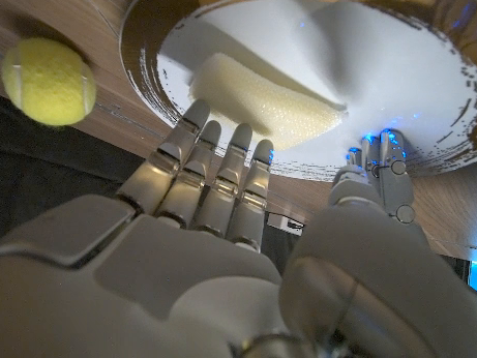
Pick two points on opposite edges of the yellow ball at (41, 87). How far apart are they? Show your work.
Actual size: about 5.9 cm
Edge pixels: (21, 108), (76, 54)
Size in pixels = sqrt((76 - 21)^2 + (108 - 54)^2) = 77 px
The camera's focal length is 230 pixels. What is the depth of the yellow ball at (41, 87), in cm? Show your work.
Depth = focal length * actual size / size in pixels = 230 * 5.9 / 77 = 17.6 cm
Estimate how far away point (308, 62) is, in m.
0.124
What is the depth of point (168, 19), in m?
0.126
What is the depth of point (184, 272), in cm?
6.2
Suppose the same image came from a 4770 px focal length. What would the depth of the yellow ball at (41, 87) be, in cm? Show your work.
Depth = focal length * actual size / size in pixels = 4770 * 5.9 / 77 = 365.5 cm
